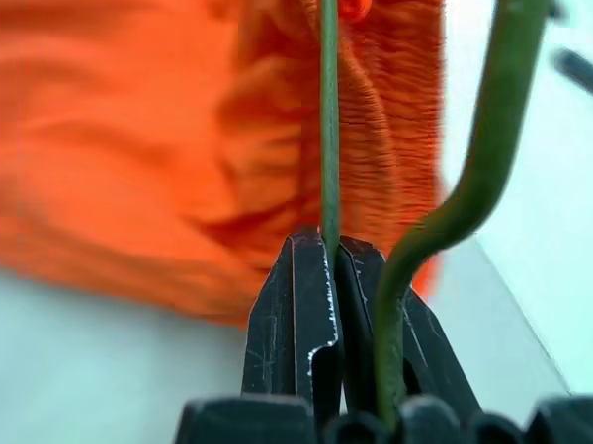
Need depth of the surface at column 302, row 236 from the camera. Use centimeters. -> Somewhere near 8.1 centimeters.
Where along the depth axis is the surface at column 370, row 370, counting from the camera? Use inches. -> I'd say 2.4 inches.
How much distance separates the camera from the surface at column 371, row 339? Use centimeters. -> Somewhere near 6.2 centimeters.
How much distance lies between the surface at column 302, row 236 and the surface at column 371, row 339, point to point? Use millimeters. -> Best guess: 27 millimeters.
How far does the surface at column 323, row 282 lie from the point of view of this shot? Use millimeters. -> Approximately 68 millimeters.
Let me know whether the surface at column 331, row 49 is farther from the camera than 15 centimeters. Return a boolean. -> false
